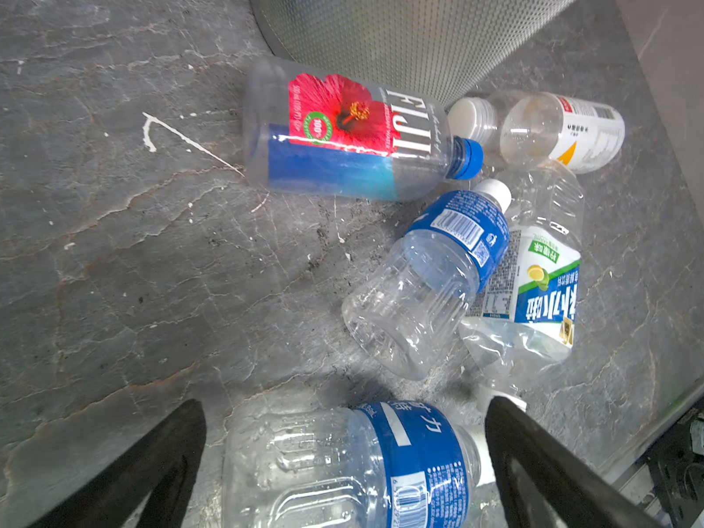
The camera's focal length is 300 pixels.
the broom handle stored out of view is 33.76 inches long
1. From where this photo was taken, how far away is the small blue-label bottle @ x=337, y=471 in m? Return JSON.
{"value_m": 0.138}
2. If you measured from the camera, how much farther would point x=481, y=328 be than point x=287, y=394 in m? Return JSON.
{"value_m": 0.031}
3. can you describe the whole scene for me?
several empty clear plastic bottles with different labels are lying on a dark grey, marble-look surface with cracks and scuffs. a silvery mesh-textured container stands at the top. two dark gripper fingers reach in from the bottom edge.
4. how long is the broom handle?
the broom handle is 33.76 inches long.
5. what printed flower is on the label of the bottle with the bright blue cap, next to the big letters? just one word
hibiscus
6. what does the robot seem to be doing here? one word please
sorting
